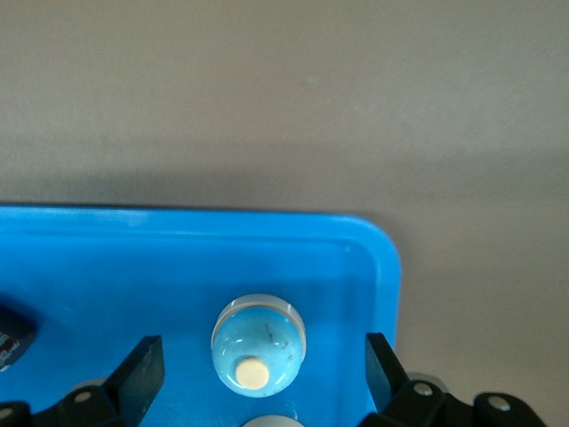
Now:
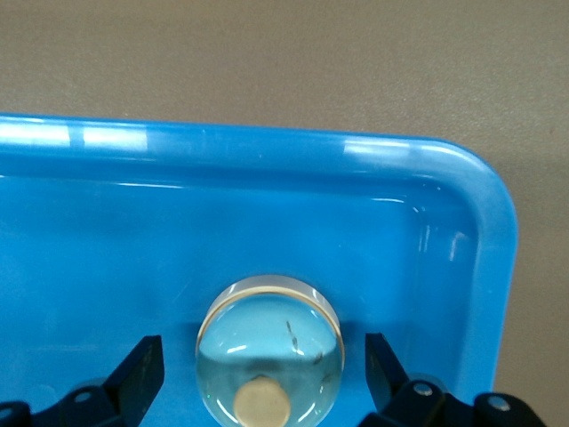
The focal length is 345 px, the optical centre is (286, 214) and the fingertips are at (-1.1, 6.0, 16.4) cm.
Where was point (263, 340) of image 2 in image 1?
[252, 335]
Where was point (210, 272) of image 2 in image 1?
[218, 292]
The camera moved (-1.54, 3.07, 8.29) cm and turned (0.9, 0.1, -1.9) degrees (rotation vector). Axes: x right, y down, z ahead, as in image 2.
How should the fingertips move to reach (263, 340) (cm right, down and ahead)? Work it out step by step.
Match in image 1: (252, 335)
Lens distortion: small
Corrected for the turn = (252, 335) rotated by (-0.9, -0.1, 1.9) degrees = (247, 340)
Disparity in x = 247 - 263 = -16 px
Pixels from centre = 247 - 286 = -39 px
Depth = (focal length * move right - pixels from centre * move ahead) / disparity = (345 * (-1.54) - (-39) * 8.29) / (-16) = (-531.3 - (-323.31)) / (-16) = -207.99 / (-16) = 13.0 cm
Right of the camera = (x - centre x) * depth / focal length = (263 - 286) * 13.0 / 345 = -0.9 cm
Down from the camera = (y - centre y) * depth / focal length = (340 - 214) * 13.0 / 345 = 4.7 cm
From the fingertips = (right, down, depth) - fingertips = (-0.9, 4.7, 13.0) - (-1.1, 6.0, 16.4) = (0.2, -1.3, -3.4) cm
Between the fingers? maybe
